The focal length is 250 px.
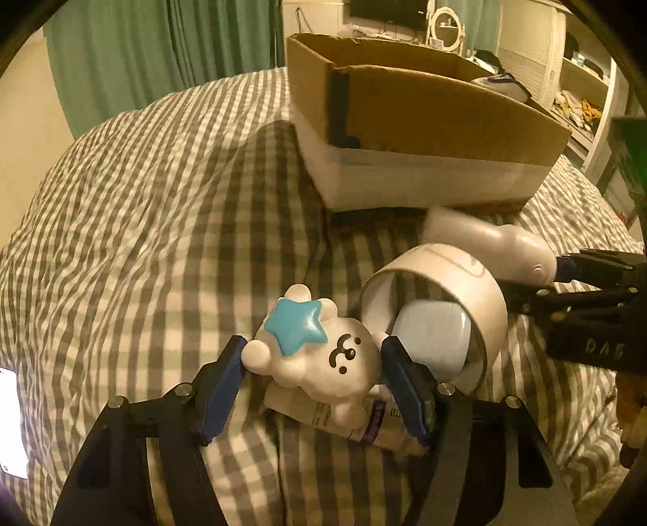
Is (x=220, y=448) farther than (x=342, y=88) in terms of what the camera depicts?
Yes

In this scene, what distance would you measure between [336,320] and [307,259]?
0.055 metres

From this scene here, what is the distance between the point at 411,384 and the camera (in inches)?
3.04

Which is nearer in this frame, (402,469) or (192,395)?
(192,395)

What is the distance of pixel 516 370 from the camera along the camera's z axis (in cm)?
11.3

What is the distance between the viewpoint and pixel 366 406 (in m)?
0.114

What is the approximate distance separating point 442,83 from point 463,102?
0.058 feet

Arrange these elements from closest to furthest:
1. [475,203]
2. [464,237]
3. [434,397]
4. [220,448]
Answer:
[434,397], [220,448], [464,237], [475,203]

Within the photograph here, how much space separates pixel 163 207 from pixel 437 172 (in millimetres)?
221

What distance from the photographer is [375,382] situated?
0.100m

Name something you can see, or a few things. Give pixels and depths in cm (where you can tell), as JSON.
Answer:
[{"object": "cardboard box", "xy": [425, 109], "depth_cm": 8.6}, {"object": "bedspread", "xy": [141, 226], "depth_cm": 18.4}, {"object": "blue star", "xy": [296, 325], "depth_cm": 10.4}, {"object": "lit phone", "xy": [12, 424]}, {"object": "pale blue case", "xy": [432, 340]}, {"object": "white round tin", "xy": [440, 295]}]

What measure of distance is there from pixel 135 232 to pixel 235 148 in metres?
0.135

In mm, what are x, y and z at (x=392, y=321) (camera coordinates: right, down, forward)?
(47, 27, 144)

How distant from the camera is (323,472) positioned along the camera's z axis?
0.349ft

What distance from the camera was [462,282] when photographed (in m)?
0.082

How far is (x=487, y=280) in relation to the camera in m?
0.084

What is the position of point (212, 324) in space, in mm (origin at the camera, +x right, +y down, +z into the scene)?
(-50, 24, 115)

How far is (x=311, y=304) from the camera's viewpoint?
0.358ft
